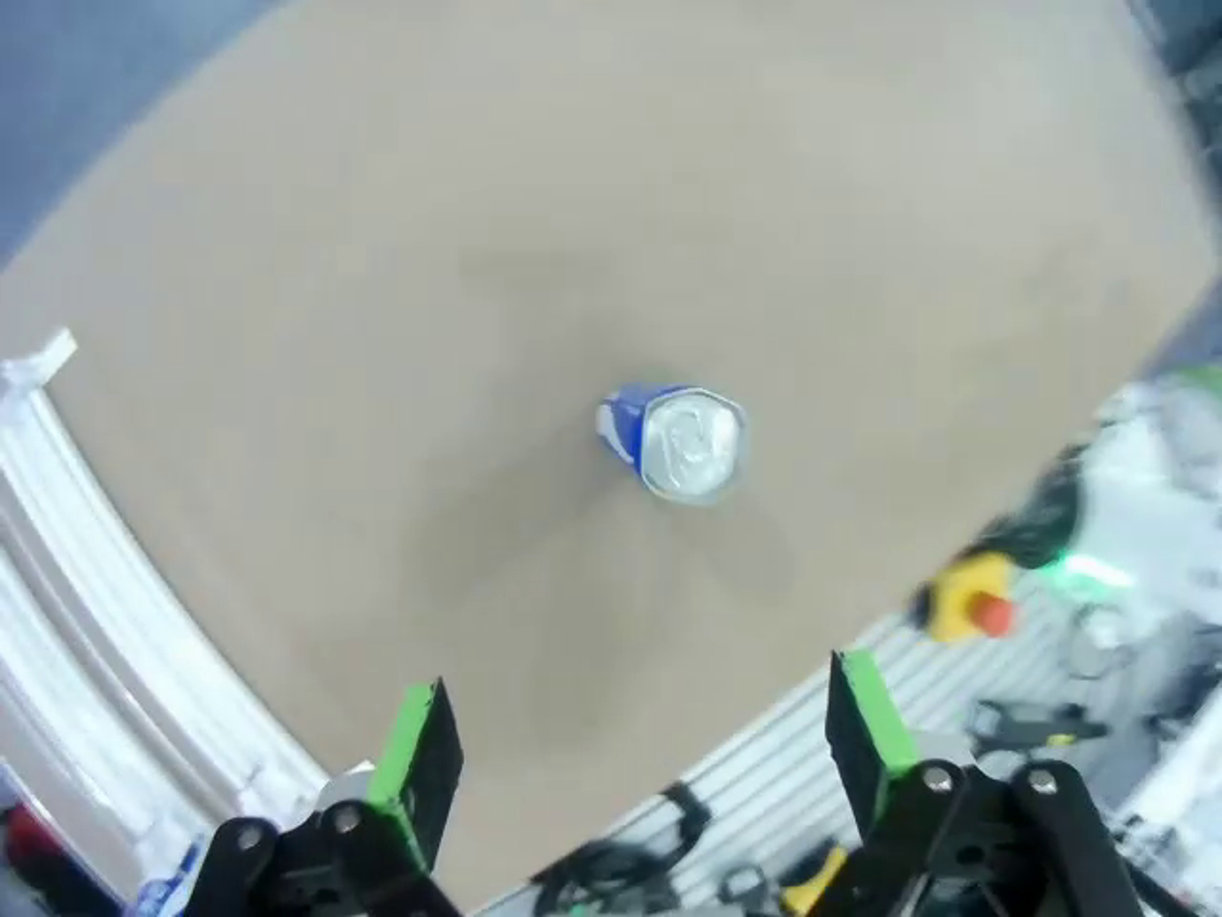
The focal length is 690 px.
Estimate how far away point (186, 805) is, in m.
0.404
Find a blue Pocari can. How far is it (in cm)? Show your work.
Pixel: (680, 434)
Edges: (668, 499), (672, 386)
Span in the image = √((672 - 668)² + (499 - 386)²) = 113 px
Real span ≈ 4.9 cm
Distance = focal length · real span / span in the image = 690 · 4.9 / 113 = 29.9 cm
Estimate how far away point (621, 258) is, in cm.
40.6
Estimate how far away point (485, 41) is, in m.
0.365
